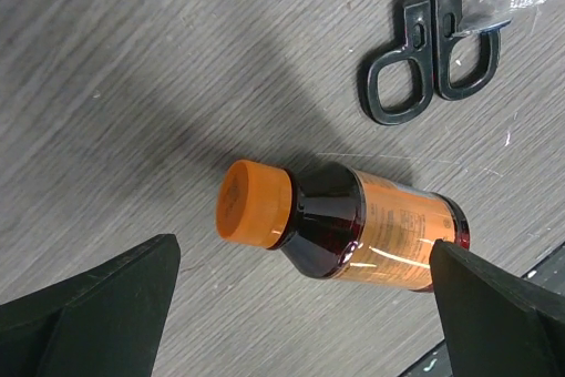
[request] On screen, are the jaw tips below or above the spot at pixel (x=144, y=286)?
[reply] above
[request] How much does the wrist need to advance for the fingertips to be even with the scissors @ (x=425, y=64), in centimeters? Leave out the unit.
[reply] 6.5
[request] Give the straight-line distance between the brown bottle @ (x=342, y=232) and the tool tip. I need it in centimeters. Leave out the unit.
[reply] 1.4
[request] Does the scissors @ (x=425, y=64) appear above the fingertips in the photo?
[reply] yes
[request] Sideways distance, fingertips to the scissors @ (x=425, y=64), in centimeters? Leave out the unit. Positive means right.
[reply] 4.8
